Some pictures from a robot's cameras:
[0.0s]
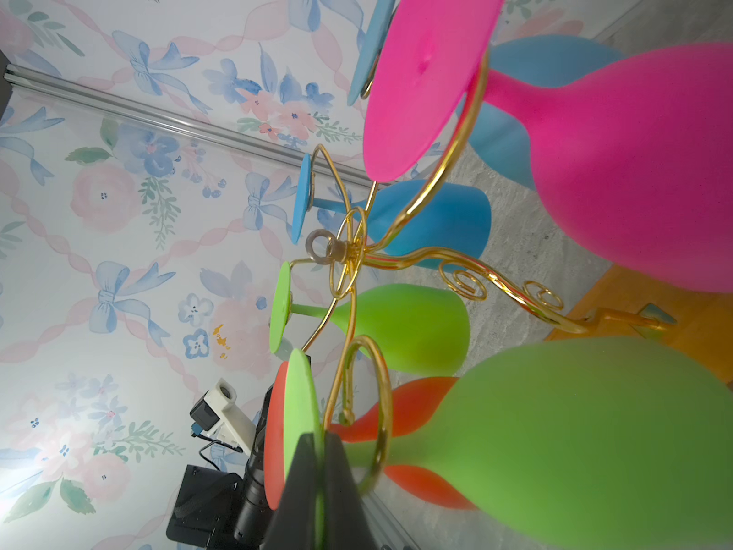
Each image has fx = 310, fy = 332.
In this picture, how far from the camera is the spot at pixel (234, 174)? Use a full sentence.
The distance between the lens and the spot at pixel (234, 174) is 736 mm.
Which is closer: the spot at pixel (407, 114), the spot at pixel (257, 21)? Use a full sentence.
Of the spot at pixel (407, 114) and the spot at pixel (257, 21), nearest the camera position is the spot at pixel (407, 114).
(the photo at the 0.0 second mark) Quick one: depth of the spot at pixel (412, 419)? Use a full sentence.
Judging by eye, the spot at pixel (412, 419) is 201 mm from the camera.
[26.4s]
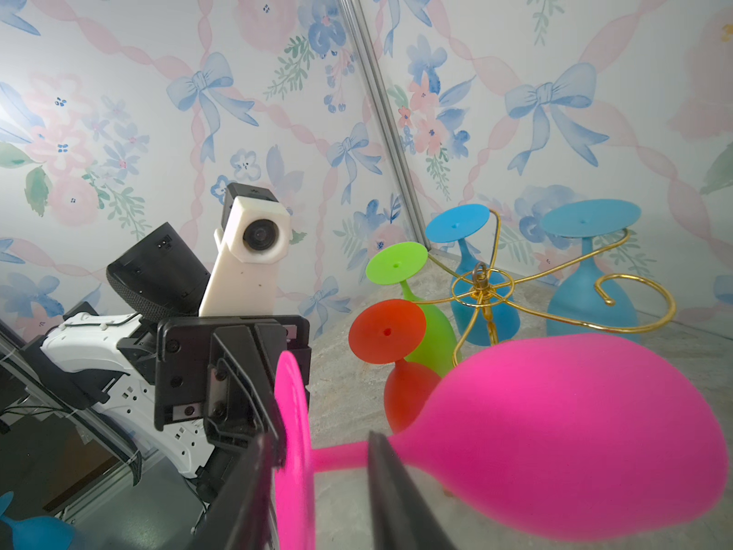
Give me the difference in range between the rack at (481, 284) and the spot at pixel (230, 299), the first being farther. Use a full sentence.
Along the depth axis, the rack at (481, 284) lies beyond the spot at pixel (230, 299) by 141 mm.
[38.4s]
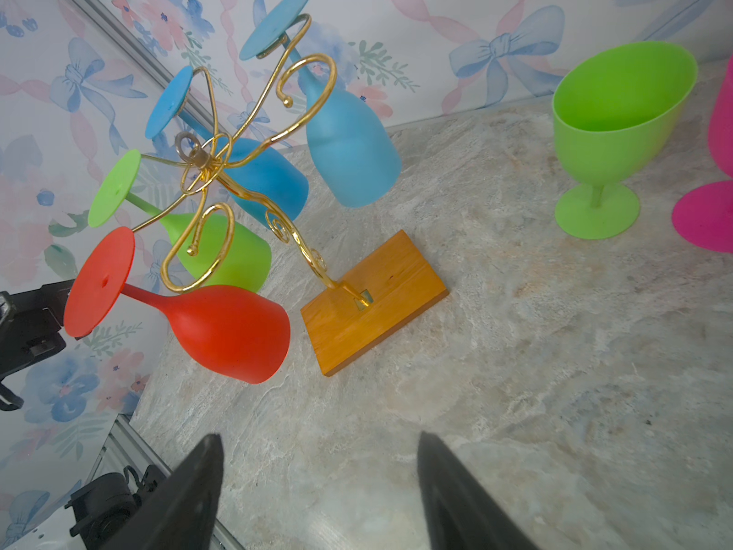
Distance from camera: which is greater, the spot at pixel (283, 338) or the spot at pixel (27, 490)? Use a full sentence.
Between the spot at pixel (283, 338) and the spot at pixel (27, 490), the one lying at greater depth is the spot at pixel (27, 490).
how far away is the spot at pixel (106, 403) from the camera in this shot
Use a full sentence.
From the lens, the spot at pixel (106, 403) is about 643 mm away.
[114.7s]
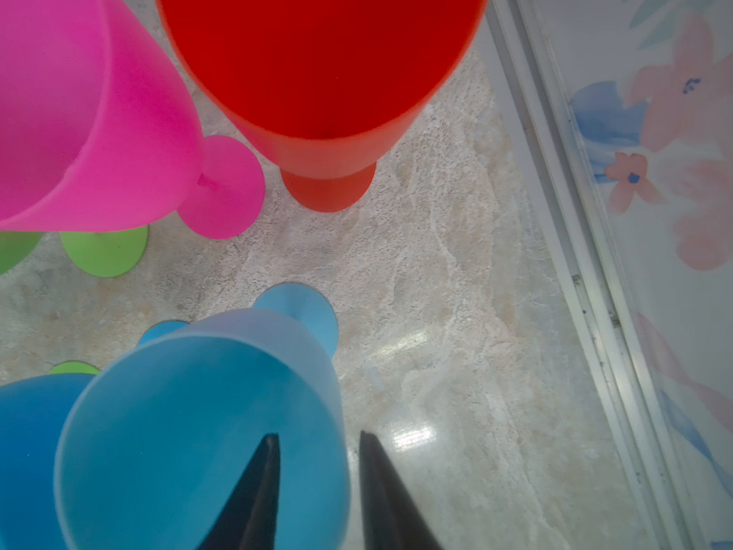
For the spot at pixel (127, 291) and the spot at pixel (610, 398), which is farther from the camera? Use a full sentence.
Ranking the spot at pixel (127, 291) and the spot at pixel (610, 398) by depth, the farther comes out as the spot at pixel (610, 398).
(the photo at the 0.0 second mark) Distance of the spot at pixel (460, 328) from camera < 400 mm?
yes
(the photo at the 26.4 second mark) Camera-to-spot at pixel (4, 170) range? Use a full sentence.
Relative to the camera, the spot at pixel (4, 170) sits at a depth of 462 mm.
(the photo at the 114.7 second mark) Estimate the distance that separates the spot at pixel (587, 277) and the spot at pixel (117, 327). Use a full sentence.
As the crow flies, the spot at pixel (587, 277) to the spot at pixel (117, 327) is 385 mm.
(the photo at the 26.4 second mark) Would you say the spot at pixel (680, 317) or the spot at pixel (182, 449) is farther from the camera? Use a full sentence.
Between the spot at pixel (680, 317) and the spot at pixel (182, 449), the object deeper in the scene is the spot at pixel (680, 317).
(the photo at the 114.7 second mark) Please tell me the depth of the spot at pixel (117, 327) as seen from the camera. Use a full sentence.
From the lens, the spot at pixel (117, 327) is about 228 mm away.
